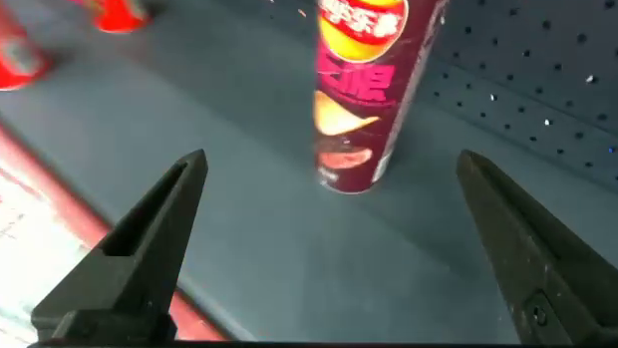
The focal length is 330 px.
How far off is the surface at (503,246) from whoever took this picture?
(A) 66 mm
(B) 98 mm
(C) 147 mm
(D) 44 mm
B

How far off is the surface at (403,220) from whoever took this picture?
(A) 532 mm
(B) 269 mm
(C) 378 mm
(D) 748 mm
B

How far off is the surface at (75,204) from whoever took this picture?
(A) 151 mm
(B) 469 mm
(C) 266 mm
(D) 85 mm
C

How far off is the surface at (175,14) from whoever took this picture?
(A) 423 mm
(B) 1471 mm
(C) 227 mm
(D) 789 mm
A

How far off is the surface at (492,20) from whoever took this picture?
(A) 60 mm
(B) 253 mm
(C) 123 mm
(D) 519 mm
B

How far off is the surface at (532,312) from whoever took this picture?
(A) 84 mm
(B) 47 mm
A

depth from camera for the surface at (440,179)
(A) 429 mm
(B) 198 mm
(C) 135 mm
(D) 292 mm
D

How distant is the surface at (492,20) from the surface at (532,312)?
(A) 815 mm
(B) 243 mm
(C) 445 mm
B

